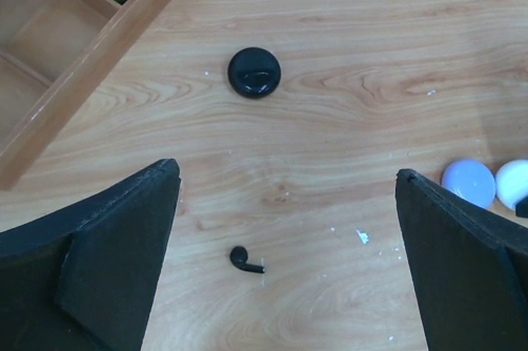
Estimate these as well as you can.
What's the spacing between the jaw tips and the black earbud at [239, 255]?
0.219 metres

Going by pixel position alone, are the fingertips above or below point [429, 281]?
above

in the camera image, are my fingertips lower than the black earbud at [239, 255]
no

